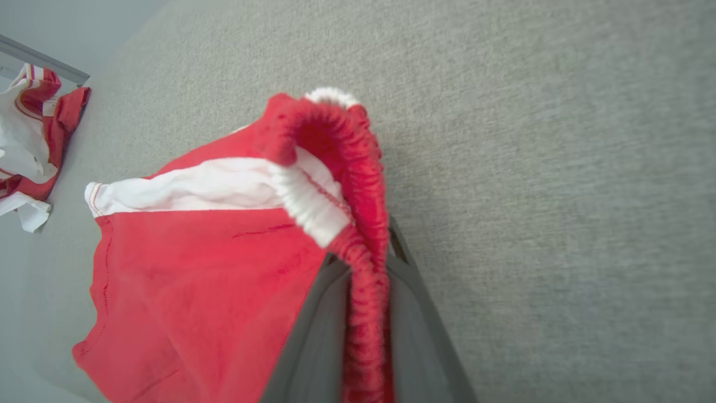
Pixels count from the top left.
> how far apart pixel (492, 284) and pixel (290, 76)
A) 16.3 centimeters
B) 30.1 centimeters
C) 8.8 centimeters
A) 16.3 centimeters
> Report the depth value at pixel (492, 284).
A) 23.8 centimeters
B) 11.3 centimeters
C) 50.2 centimeters
D) 5.3 centimeters
B) 11.3 centimeters
> Which one is deeper in the image, pixel (161, 52) or pixel (290, 76)?
A) pixel (161, 52)
B) pixel (290, 76)
A) pixel (161, 52)
> How far off is pixel (362, 34) from whoever took this picture?
A) 16.0 centimeters
B) 10.9 centimeters
A) 16.0 centimeters
> Depth reading at pixel (549, 202)?
A) 2.6 centimeters
B) 5.3 centimeters
C) 1.3 centimeters
D) 10.7 centimeters
D) 10.7 centimeters
